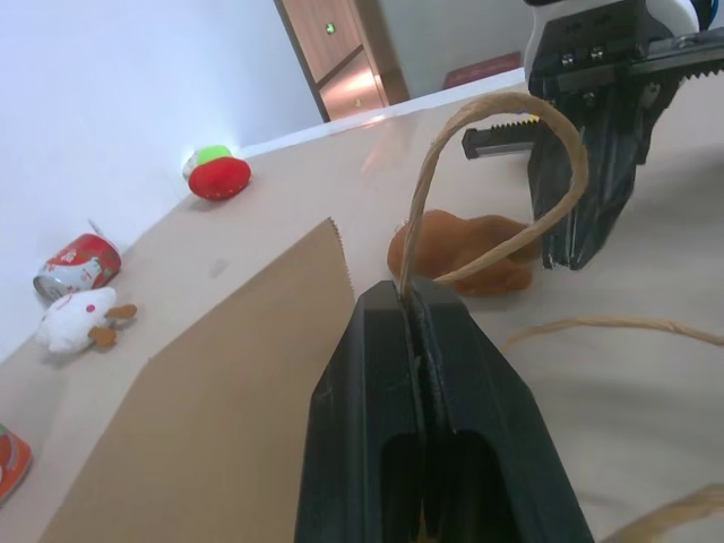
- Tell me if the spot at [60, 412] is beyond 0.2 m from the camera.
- yep
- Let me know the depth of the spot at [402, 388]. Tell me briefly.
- 0.062 m from the camera.
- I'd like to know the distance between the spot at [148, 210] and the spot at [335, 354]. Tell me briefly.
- I get 0.741 m.
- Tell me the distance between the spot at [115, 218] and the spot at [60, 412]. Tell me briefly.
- It's about 0.368 m.
